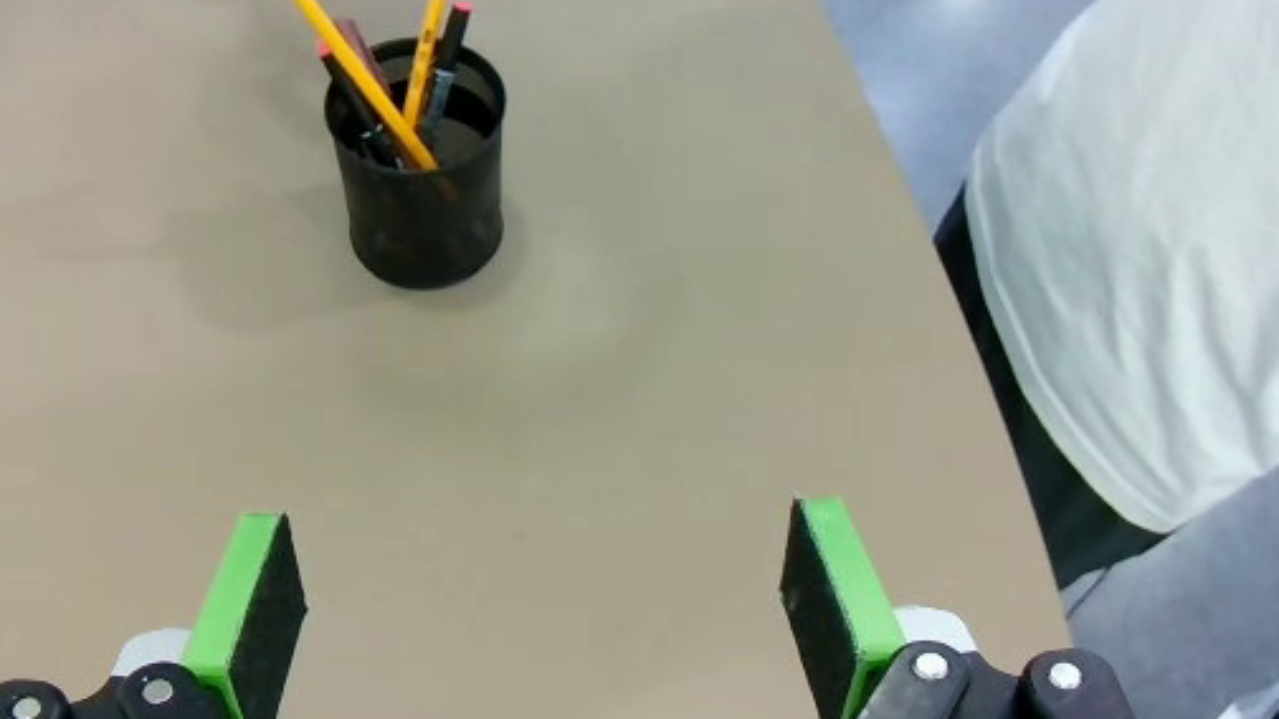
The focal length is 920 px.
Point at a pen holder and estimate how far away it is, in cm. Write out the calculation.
Position in the image: (429, 226)
Endpoints: (345, 190), (499, 158)
Apparent size = √((499 − 345)² + (190 − 158)²) = 157 px
True size ≈ 7.4 cm
Distance = focal length × true size / apparent size = 920 × 7.4 / 157 = 43.4 cm
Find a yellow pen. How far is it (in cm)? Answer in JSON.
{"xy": [416, 145], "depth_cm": 40.6}
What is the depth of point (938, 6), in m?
2.039
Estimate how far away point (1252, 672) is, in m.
1.195
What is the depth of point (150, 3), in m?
0.581
